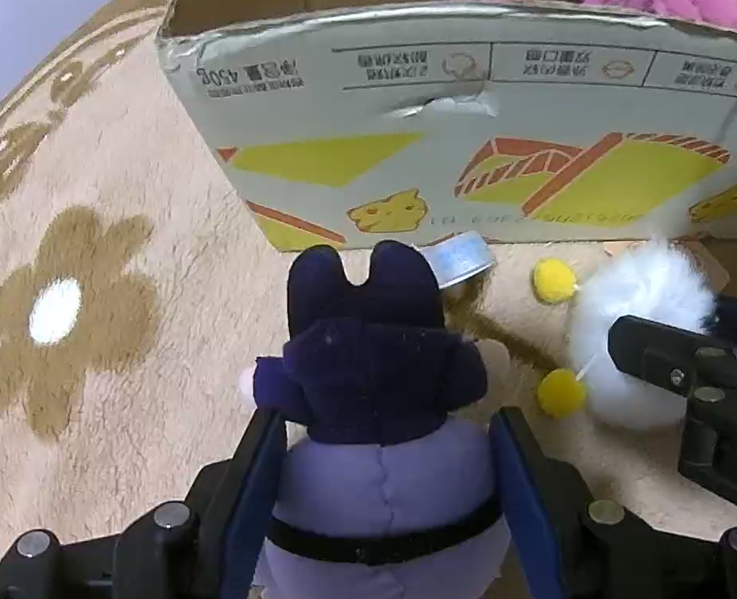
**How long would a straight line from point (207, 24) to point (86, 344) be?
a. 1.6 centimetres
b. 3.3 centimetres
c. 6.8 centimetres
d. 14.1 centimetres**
d.

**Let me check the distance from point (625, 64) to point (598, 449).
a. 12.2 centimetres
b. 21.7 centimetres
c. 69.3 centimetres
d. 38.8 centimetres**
a.

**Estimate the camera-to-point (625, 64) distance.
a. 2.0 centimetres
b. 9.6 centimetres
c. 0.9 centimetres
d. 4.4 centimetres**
b.

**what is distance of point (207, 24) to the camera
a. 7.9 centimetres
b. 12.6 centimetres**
b.

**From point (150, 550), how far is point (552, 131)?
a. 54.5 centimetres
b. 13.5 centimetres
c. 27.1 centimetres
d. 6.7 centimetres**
b.

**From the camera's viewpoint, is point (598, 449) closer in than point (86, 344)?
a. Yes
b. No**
a.

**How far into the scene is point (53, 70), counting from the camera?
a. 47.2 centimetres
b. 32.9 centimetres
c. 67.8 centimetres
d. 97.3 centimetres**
b.

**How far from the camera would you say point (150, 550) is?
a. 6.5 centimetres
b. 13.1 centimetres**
a.

